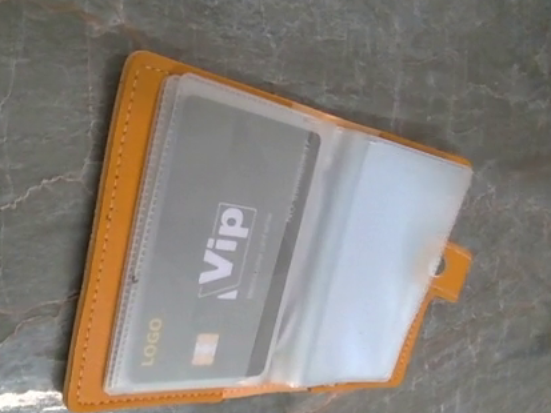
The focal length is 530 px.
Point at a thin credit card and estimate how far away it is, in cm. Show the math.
Position in the image: (235, 172)
Endpoints: (189, 387), (243, 110)
Size in the image = √((243 − 189)² + (387 − 110)²) = 282 px
Actual size ≈ 8.8 cm
Distance from the camera = focal length × actual size / size in the image = 530 × 8.8 / 282 = 16.5 cm
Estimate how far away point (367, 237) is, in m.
0.19
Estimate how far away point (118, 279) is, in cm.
14.9
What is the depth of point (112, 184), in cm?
14.2
